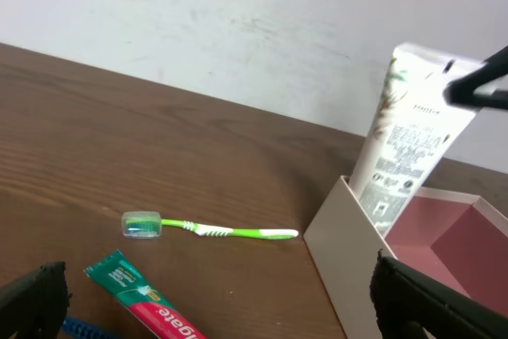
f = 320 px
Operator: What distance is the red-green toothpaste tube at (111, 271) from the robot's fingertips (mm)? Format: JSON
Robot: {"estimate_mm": 190}
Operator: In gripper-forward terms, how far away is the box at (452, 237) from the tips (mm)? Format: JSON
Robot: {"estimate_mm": 231}
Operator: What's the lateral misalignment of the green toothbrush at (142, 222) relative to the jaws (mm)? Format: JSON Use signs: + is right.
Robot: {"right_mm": -68}
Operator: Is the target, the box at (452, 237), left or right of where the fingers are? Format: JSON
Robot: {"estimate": "right"}
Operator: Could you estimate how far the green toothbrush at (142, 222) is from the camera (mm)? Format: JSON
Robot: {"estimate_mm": 307}
